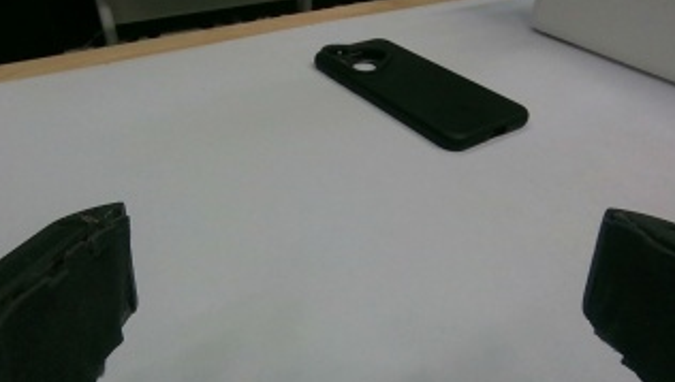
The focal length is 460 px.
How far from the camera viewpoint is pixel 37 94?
0.320 metres

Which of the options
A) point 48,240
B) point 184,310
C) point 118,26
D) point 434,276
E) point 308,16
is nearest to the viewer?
point 48,240

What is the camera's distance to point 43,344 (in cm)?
6.1

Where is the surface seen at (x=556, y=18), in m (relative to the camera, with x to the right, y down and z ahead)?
(0.205, -0.162, 0.448)

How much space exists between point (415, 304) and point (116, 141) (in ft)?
0.666

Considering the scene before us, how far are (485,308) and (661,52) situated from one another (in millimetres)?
316

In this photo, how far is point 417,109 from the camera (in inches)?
12.32

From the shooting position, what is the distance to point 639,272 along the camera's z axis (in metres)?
0.081

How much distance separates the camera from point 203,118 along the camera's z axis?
0.307 m

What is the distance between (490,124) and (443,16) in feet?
0.825

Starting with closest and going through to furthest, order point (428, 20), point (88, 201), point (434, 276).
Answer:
point (434, 276) < point (88, 201) < point (428, 20)

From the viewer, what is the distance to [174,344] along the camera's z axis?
170 mm

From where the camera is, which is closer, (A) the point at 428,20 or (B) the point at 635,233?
(B) the point at 635,233

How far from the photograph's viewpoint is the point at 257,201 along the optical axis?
9.49 inches

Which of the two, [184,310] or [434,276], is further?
[434,276]

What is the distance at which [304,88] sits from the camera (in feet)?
1.149

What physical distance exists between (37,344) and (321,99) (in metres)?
0.291

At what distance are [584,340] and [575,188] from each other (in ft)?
0.353

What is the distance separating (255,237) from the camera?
219 millimetres

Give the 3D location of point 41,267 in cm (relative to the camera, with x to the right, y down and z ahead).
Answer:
(-4.3, 1.1, 6.4)

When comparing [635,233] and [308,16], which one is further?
[308,16]

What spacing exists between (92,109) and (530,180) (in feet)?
0.932

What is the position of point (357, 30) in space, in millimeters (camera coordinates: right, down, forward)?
(19, -155, 455)
